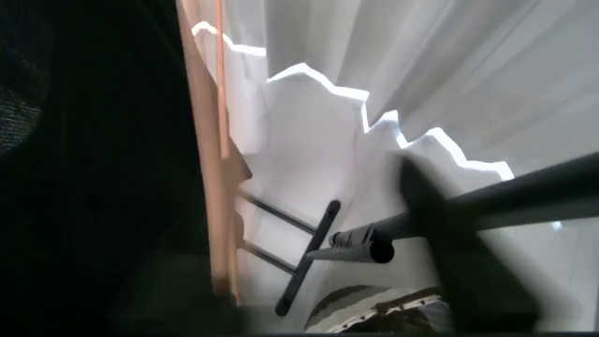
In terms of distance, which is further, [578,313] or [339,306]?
[578,313]

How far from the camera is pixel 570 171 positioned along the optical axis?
0.353ft

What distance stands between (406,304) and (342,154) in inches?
24.82

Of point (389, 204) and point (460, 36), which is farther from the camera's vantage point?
point (389, 204)

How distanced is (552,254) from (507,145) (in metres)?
0.425

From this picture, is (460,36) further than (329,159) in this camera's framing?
No

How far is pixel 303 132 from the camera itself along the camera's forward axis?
1121mm

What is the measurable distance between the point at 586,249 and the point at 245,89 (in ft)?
4.546

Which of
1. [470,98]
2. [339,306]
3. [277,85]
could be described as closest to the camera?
[339,306]

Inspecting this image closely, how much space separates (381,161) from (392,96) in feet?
0.764

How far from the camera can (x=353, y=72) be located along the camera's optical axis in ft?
3.809

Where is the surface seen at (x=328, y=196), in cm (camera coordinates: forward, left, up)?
(105.9, -11.2, -10.0)

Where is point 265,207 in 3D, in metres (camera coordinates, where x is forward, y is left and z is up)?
(1.034, 0.108, -0.136)

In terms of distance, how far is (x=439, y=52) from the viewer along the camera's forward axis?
83.4 cm

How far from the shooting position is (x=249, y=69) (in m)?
1.168

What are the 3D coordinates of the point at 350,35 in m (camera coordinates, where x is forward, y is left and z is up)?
(1.008, -0.179, 0.443)

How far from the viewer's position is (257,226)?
1.021 m

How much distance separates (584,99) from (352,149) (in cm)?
64.5

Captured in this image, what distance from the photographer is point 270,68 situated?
3.860 ft

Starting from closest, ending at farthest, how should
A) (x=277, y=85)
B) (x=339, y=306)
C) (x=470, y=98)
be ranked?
1. (x=339, y=306)
2. (x=470, y=98)
3. (x=277, y=85)

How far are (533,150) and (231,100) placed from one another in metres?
1.080

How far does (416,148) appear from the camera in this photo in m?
1.135

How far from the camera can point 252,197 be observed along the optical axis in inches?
41.00
